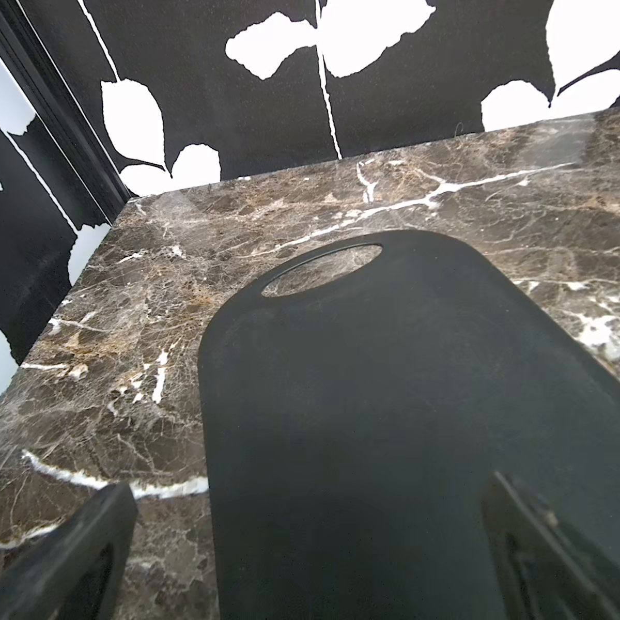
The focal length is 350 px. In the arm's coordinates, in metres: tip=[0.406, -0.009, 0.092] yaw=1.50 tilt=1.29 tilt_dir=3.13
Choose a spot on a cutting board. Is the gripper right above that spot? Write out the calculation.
Cutting board: at (387, 384)
Where the gripper would land: (338, 569)
Offset right in the picture ≈ 0.034 m
Offset up in the picture ≈ 0.080 m
Picture right, in the arm's axes = (cos(yaw), sin(yaw)) = (cos(1.50), sin(1.50)) = (0.071, 0.997)
Picture up, in the arm's axes = (-sin(yaw), cos(yaw)) = (-0.997, 0.071)
Move = offset right · picture right + offset up · picture up = 0.034 · (0.071, 0.997) + 0.080 · (-0.997, 0.071) = (-0.077, 0.040) m
Target = tip + move = (0.406, -0.009) + (-0.077, 0.040) = (0.329, 0.031) m
Length of the move = √((-0.077)² + 0.040²) = 0.087 m
Lined up (within 0.02 m)? 0.087 ≥ 0.02, so no
